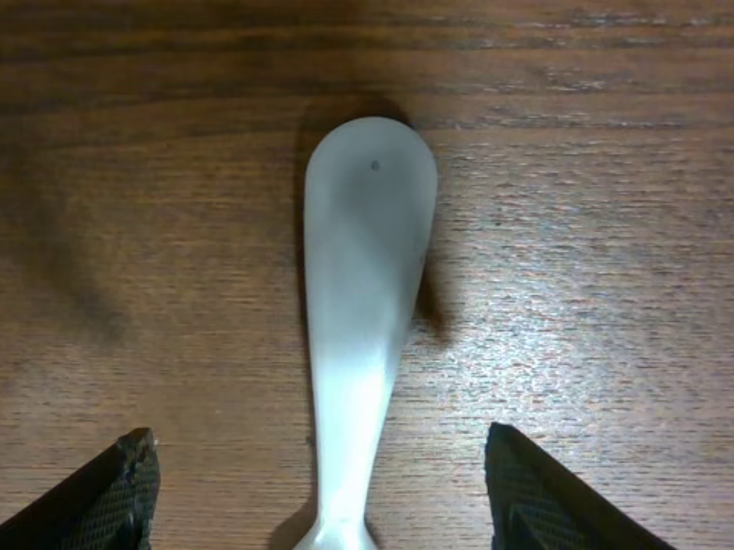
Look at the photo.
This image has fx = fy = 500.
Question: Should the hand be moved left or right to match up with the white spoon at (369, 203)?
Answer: The answer is right.

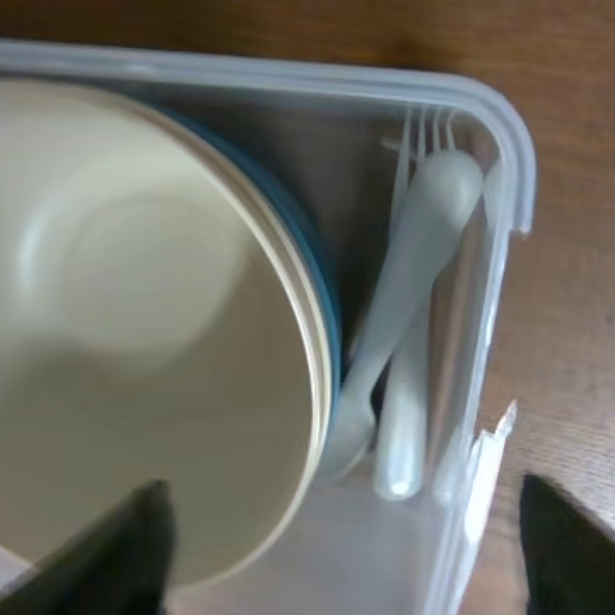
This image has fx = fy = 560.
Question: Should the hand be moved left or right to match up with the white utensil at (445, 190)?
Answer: The answer is right.

